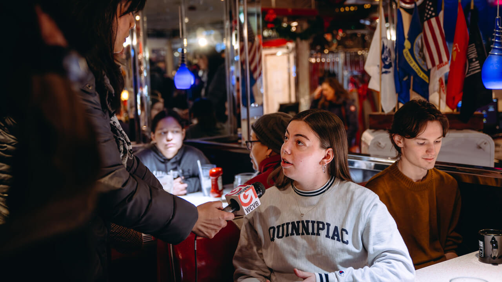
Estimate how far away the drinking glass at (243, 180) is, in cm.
308.6
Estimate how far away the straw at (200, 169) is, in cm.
330.6
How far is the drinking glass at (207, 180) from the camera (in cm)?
327.5
